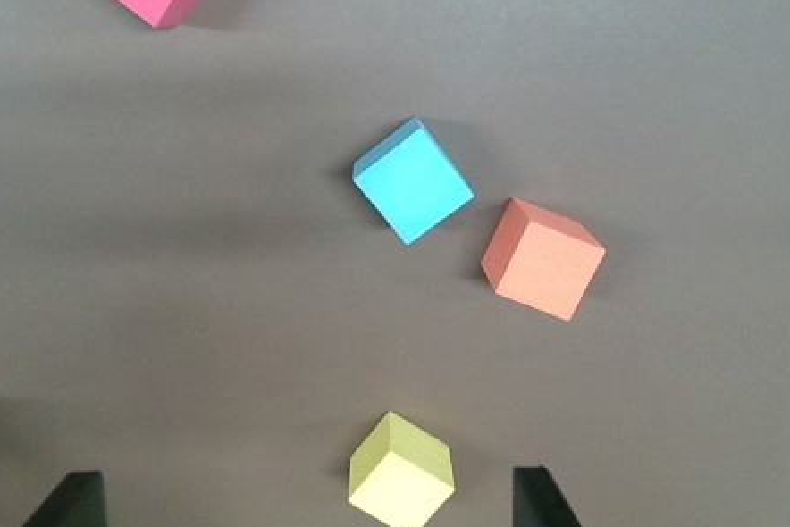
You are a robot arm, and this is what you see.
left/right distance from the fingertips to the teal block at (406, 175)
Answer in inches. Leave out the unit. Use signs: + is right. 1.9
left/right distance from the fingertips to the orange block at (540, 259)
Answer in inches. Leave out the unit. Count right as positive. 5.6
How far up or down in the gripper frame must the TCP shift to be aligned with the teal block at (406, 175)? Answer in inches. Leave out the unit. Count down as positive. -2.3
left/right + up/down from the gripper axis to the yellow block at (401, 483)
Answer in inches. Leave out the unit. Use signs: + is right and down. 2.0, 7.3
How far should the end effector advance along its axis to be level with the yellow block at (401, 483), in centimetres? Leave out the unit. 36.1
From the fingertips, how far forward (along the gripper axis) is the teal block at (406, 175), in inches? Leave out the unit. 12.4
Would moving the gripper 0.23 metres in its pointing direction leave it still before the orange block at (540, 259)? yes
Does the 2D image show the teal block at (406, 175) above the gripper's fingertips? yes
